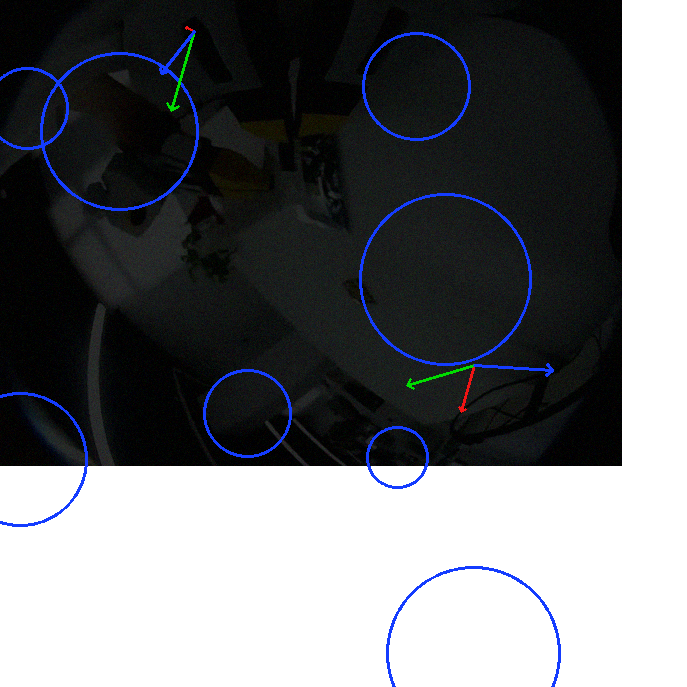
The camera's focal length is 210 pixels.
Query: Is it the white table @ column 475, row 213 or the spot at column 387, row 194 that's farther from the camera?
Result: spot at column 387, row 194
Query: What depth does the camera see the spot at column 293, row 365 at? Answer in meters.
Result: 2.52
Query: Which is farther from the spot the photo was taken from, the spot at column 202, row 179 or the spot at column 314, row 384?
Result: spot at column 314, row 384
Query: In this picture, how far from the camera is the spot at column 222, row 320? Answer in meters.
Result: 2.82
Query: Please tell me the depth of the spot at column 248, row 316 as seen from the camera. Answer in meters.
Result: 3.08
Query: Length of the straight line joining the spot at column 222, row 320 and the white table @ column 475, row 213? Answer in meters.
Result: 3.35
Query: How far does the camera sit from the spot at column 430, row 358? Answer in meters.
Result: 0.29
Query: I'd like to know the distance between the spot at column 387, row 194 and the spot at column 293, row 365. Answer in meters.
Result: 3.02
